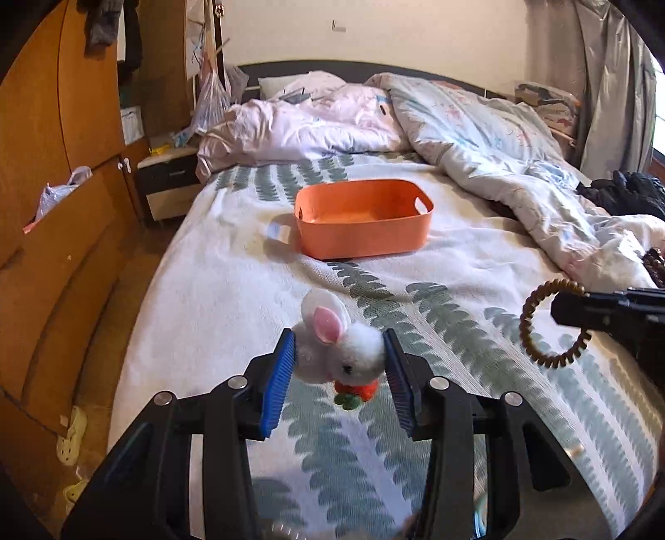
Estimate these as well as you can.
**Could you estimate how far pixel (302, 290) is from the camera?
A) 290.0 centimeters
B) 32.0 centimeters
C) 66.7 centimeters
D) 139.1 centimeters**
B)

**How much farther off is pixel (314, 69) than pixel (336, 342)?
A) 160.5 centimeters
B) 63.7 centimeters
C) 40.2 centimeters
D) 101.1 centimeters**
D)

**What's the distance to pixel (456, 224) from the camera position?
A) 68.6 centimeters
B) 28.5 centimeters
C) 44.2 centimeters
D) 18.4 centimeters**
C)

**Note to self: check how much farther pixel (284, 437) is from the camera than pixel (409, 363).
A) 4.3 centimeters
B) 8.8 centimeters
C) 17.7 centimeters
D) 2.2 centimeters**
B)

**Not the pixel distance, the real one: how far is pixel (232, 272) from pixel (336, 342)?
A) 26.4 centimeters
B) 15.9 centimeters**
A)

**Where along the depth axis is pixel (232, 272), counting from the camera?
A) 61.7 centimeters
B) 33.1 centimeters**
B)

